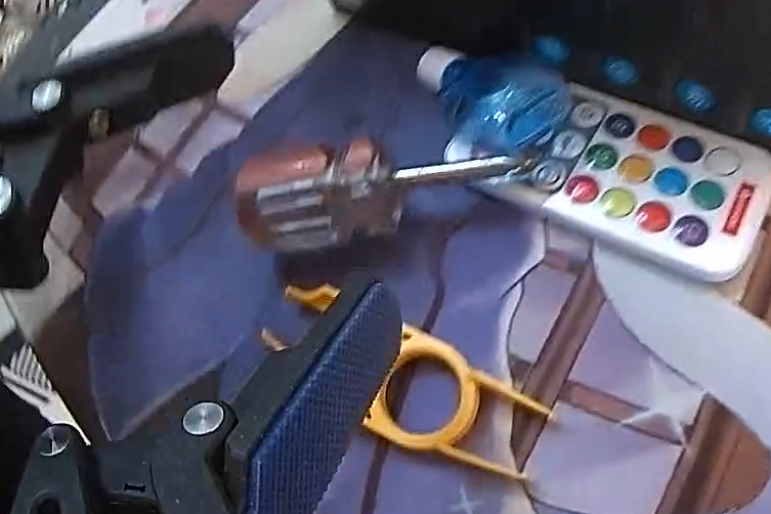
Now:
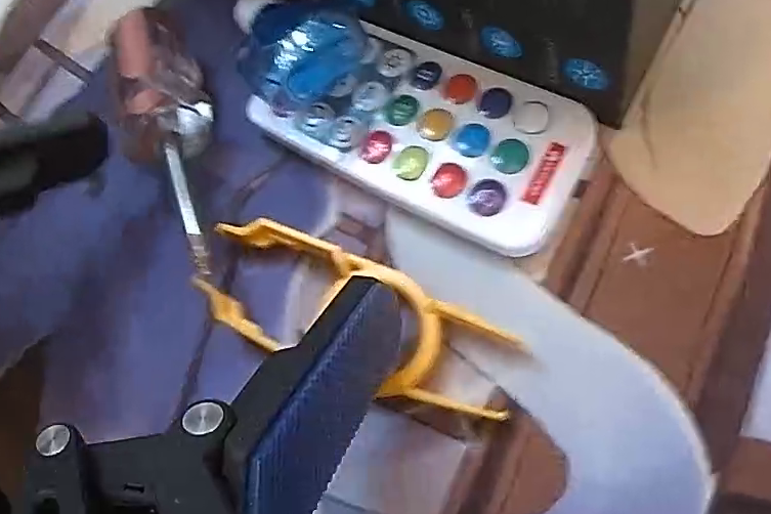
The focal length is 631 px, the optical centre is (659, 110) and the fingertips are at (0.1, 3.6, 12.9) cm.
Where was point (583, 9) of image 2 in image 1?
out of view
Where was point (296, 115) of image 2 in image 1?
[500, 161]
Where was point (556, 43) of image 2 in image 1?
[748, 96]
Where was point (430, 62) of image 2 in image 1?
[621, 114]
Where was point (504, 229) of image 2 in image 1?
[708, 257]
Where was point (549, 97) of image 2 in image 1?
[735, 143]
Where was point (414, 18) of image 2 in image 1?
[608, 74]
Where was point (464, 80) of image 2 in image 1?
[654, 129]
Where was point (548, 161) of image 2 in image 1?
[740, 198]
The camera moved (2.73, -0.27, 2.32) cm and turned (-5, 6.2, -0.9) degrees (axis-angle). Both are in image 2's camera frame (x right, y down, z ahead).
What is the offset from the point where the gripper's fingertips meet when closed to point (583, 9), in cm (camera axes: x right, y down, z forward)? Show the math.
In image 1: out of view, so can't triangulate
Depth by eye ≈ 12.0 cm
Right of the camera = (x - centre x) * depth / focal length = (583 - 659) * 12.0 / 631 = -1.4 cm
Down from the camera = (y - centre y) * depth / focal length = (9 - 110) * 12.0 / 631 = -1.9 cm
From the fingertips = (right, down, depth) - fingertips = (-1.4, -1.9, 12.0) - (0.1, 3.6, 12.9) = (-1.5, -5.5, -0.9) cm
Would the fingertips close on that exact spot? no
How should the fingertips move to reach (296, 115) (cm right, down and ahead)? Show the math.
In image 1: (500, 161)
Lens distortion: too large to triangulate
Depth by eye ≈ 13.6 cm
Right of the camera ≈ -8.9 cm
Down from the camera ≈ 0.1 cm
From the fingertips = (right, down, depth) - fingertips = (-8.9, 0.1, 13.6) - (0.1, 3.6, 12.9) = (-9.0, -3.5, 0.7) cm
Would the fingertips close on that exact spot? no
